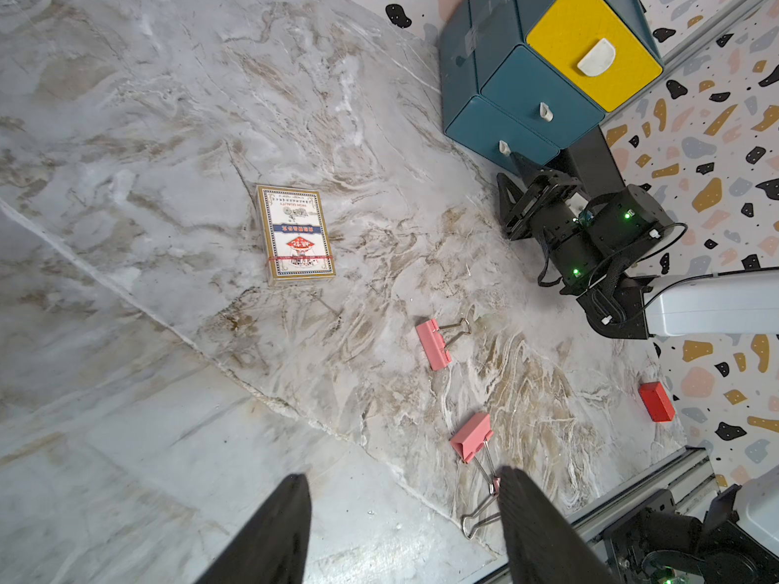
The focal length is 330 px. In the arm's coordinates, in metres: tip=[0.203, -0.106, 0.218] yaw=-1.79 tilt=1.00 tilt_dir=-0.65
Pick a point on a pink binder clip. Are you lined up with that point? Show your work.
Pink binder clip: pixel (433, 343)
Going straight down, the gripper lands at: (258, 466)
Gap right in the image ~ 0.157 m
Gap up in the image ~ 0.110 m
Image right, in the arm's axes = (cos(yaw), sin(yaw)) = (cos(-1.79), sin(-1.79)) = (-0.217, -0.976)
Image up, in the arm's axes = (-sin(yaw), cos(yaw)) = (0.976, -0.217)
Move = gap right * image right + gap up * image up = 0.157 * (-0.217, -0.976) + 0.110 * (0.976, -0.217) = (0.073, -0.177) m
Target = tip + move = (0.203, -0.106) + (0.073, -0.177) = (0.276, -0.283) m
Length of the move = sqrt(0.073**2 + (-0.177)**2) = 0.191 m
Lined up (within 0.02 m)? 0.191 >= 0.02, so no
